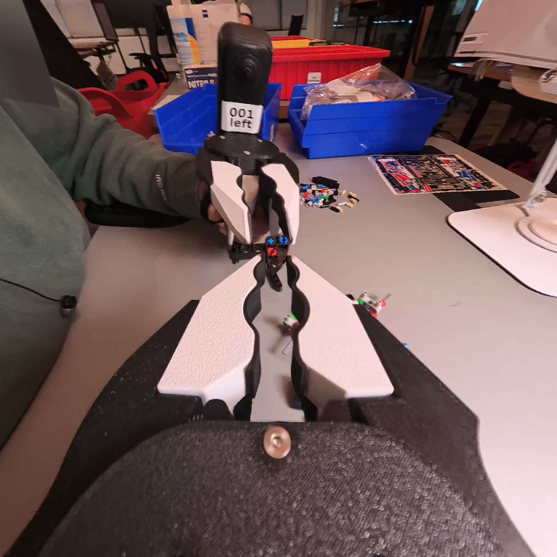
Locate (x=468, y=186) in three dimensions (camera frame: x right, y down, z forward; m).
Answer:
(0.346, -0.168, 0.426)

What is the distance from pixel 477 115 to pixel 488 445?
2.644 metres

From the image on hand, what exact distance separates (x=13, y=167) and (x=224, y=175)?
22.6 cm

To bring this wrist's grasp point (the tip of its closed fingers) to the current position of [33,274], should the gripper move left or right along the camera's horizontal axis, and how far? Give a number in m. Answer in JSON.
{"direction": "left", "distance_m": 0.234}

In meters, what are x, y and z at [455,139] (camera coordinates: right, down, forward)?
(1.800, -1.416, 2.383)

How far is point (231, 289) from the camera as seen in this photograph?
10.2 centimetres

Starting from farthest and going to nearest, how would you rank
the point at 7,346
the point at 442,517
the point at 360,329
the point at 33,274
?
the point at 33,274
the point at 7,346
the point at 360,329
the point at 442,517

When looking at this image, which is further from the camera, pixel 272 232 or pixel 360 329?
pixel 272 232

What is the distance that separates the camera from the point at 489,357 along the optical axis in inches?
8.40

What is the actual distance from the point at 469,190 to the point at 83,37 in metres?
6.953

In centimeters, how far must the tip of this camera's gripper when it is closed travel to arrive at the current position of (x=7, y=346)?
23.2

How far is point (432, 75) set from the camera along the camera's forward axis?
3713 mm

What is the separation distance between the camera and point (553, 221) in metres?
0.329

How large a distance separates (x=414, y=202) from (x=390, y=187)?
0.188ft

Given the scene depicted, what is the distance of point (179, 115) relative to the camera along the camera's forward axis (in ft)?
1.677

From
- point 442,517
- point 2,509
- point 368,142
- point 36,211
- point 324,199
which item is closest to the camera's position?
point 442,517

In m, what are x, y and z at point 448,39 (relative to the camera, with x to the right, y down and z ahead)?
(2.641, -3.711, 3.621)

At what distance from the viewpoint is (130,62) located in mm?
3995

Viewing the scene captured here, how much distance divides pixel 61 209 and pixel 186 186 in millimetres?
147

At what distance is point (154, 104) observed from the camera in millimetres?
787

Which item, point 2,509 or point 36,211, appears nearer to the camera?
point 2,509

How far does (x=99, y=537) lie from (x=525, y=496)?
0.793 feet

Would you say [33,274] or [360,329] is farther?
[33,274]

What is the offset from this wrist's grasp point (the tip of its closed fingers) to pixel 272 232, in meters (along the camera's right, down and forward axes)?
(-0.006, -0.031, 0.075)

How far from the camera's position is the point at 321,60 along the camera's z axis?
67.6 cm

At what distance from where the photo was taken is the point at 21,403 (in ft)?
0.622

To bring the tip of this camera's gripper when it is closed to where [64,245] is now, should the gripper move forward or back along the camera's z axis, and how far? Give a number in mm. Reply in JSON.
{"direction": "forward", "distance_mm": 117}
